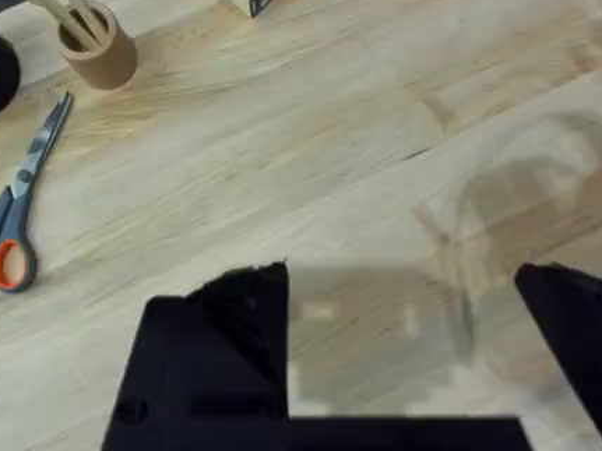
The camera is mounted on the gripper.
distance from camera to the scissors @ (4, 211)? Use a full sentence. The camera sees the scissors @ (4, 211) at a depth of 46.5cm.
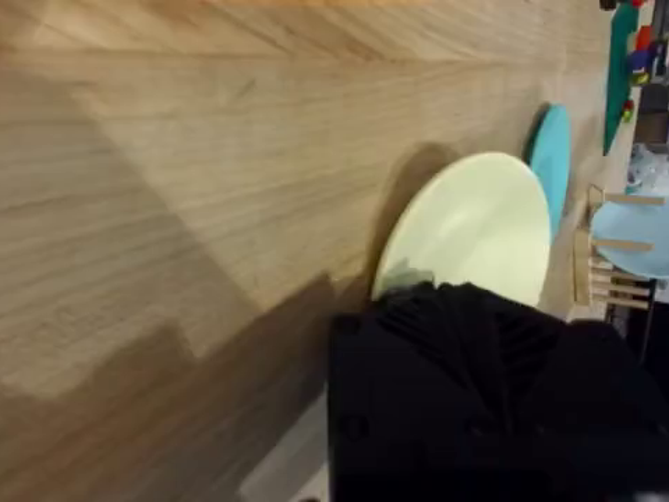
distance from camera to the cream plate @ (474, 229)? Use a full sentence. The camera sees the cream plate @ (474, 229) at a depth of 21.5cm.
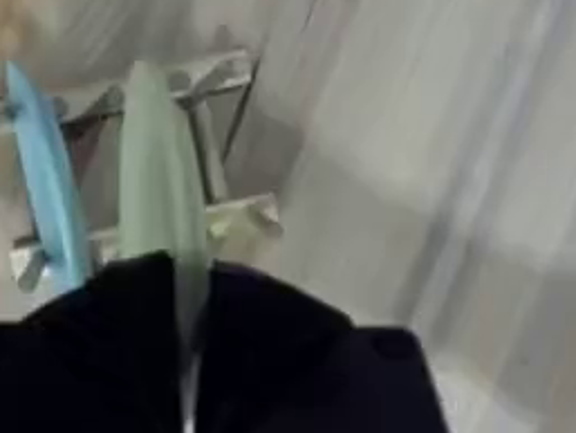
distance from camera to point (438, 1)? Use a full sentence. The camera sees point (438, 1) at a depth of 40.7cm.
